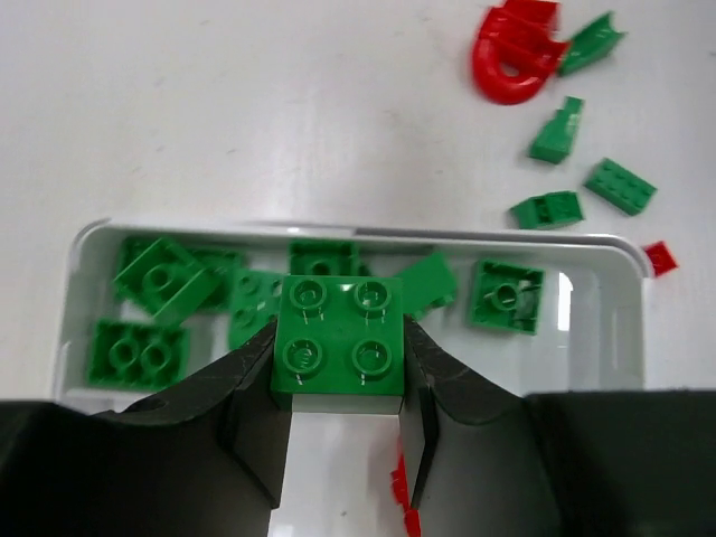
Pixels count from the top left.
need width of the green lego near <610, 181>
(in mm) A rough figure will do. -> 18 mm
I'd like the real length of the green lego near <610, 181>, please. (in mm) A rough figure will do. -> 32 mm
